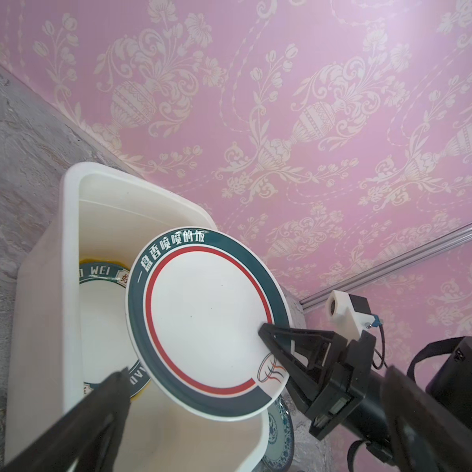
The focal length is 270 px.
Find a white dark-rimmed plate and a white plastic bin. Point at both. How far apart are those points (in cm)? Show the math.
White dark-rimmed plate: at (205, 294), depth ≈ 27.7 cm
White plastic bin: at (115, 210), depth ≈ 35.6 cm
Gap across the image ≈ 16.1 cm
Depth gap = 35.6 - 27.7 = 7.9 cm
Total distance = √(gap across the image² + depth gap²) = √(16.1² + 7.9²) = 17.9 cm
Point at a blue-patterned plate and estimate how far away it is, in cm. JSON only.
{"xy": [281, 445], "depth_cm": 59.2}
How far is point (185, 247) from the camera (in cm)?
28.2
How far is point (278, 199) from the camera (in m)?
0.74
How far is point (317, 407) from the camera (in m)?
0.24
